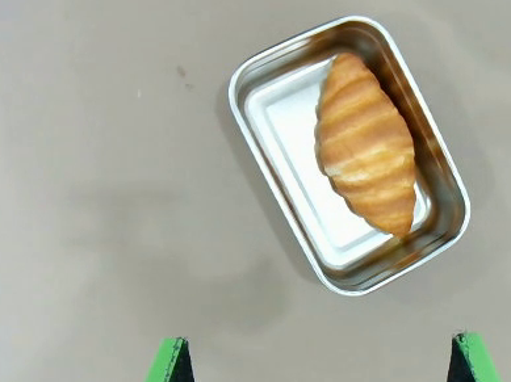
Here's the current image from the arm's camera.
<question>Which direction, right or left, would a camera pan that heads toward the croissant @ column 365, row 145?</question>
<answer>Right.</answer>
<question>If the camera pans right, does the croissant leave the frame earlier or later than whatever is at the centre right now?</question>
<answer>Later.</answer>
